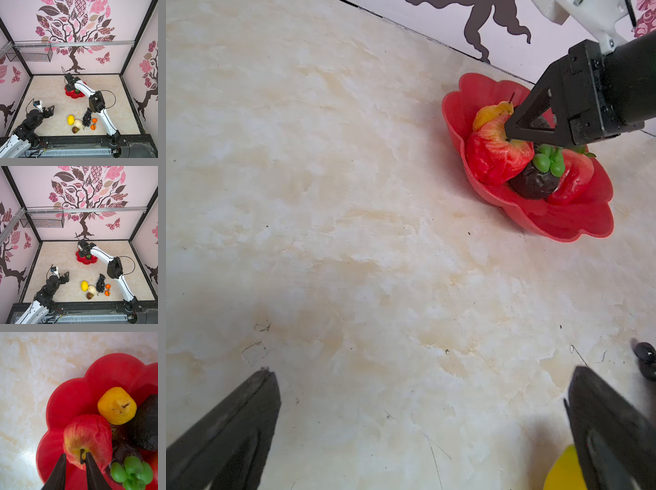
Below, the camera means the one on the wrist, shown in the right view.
1. Along the direction of approach, how far does the red apple near [494, 159] lie ahead of the tips?
259mm
2. The red apple near [494, 159] — left of the gripper or not? Reply YES or NO.
NO
